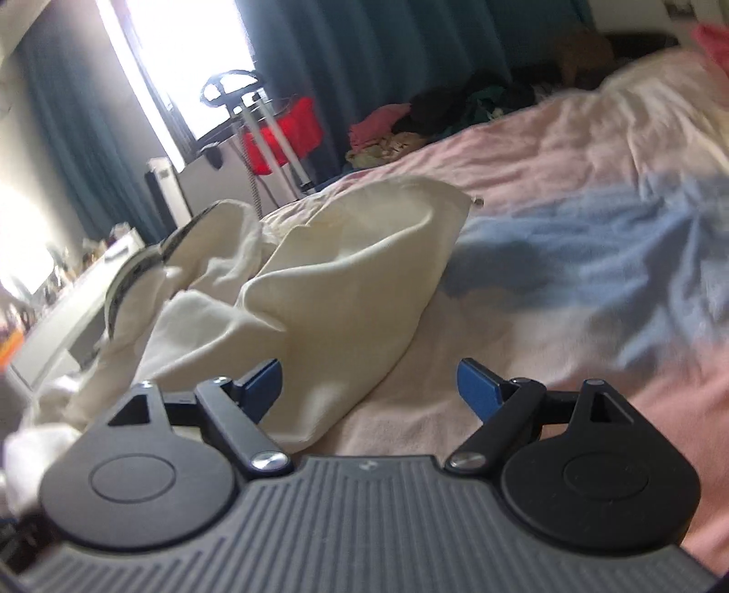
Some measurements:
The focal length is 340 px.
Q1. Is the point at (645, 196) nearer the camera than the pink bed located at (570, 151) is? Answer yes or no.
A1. yes

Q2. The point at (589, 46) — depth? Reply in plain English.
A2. Estimated at 97.6 cm.

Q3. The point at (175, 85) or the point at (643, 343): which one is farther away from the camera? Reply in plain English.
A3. The point at (175, 85) is farther.

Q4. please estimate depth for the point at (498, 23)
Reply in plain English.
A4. Roughly 120.3 cm from the viewpoint.

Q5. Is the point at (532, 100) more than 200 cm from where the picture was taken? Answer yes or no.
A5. no

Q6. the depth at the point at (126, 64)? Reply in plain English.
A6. Looks like 121.6 cm.

